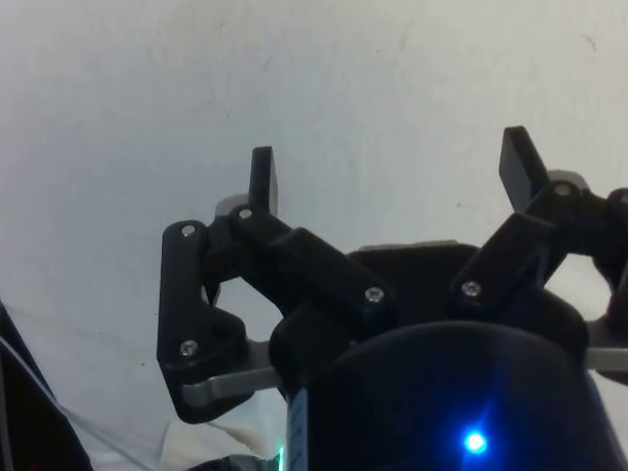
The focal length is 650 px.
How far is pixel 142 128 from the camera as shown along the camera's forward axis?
522 mm

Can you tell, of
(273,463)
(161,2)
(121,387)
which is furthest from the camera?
(273,463)

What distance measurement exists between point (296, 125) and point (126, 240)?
0.667ft

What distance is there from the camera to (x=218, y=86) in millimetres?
495

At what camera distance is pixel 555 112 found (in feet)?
1.635

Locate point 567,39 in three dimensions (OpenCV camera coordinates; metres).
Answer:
(0.178, -0.138, 0.462)

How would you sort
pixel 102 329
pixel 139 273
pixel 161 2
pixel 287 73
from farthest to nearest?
pixel 102 329 > pixel 139 273 > pixel 287 73 > pixel 161 2

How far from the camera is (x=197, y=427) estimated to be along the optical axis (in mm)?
781

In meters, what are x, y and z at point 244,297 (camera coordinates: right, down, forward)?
(-0.069, 0.061, 0.641)

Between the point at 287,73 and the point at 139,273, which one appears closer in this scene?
the point at 287,73

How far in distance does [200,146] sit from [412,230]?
0.199 meters

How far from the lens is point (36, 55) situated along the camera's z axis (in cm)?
48.6

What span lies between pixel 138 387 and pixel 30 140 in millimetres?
330

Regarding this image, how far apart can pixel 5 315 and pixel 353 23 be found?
47.0cm

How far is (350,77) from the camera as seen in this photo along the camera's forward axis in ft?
1.595

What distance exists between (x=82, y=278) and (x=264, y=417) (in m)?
0.264

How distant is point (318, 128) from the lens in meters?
0.515

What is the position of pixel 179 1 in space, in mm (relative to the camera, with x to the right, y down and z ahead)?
(-94, -163, 455)

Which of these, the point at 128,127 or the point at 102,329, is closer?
the point at 128,127

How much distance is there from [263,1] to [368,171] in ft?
0.528

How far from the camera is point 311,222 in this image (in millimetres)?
576

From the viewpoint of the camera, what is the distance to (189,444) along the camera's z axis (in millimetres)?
798

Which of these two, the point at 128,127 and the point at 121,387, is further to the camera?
the point at 121,387
